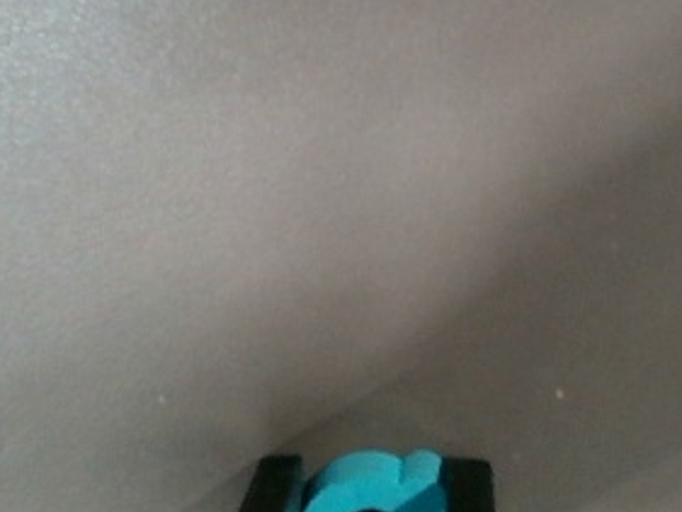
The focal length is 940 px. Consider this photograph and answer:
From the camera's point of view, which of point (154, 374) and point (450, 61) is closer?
point (450, 61)

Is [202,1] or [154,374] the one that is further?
[154,374]

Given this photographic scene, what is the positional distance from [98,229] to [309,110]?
38 mm

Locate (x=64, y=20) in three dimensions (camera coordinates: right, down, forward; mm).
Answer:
(-40, -35, 140)

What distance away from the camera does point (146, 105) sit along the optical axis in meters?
0.14

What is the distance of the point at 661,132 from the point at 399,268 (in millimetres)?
46

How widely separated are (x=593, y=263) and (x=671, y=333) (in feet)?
0.06

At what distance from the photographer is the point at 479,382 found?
15.6 centimetres

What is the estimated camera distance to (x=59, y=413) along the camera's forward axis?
0.531 ft

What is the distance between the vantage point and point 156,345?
0.514ft

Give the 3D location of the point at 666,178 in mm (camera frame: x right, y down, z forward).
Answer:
(51, -12, 142)

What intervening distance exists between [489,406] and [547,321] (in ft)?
0.06

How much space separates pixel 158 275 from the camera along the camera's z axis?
153mm

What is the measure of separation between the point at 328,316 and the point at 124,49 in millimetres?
52

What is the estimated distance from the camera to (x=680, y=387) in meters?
0.15

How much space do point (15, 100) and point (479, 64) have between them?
70mm

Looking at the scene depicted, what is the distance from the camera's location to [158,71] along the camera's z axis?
14.1cm

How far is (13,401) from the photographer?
0.16m

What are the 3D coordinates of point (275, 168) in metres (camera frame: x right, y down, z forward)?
(-0.010, -0.014, 0.146)

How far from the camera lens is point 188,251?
151mm
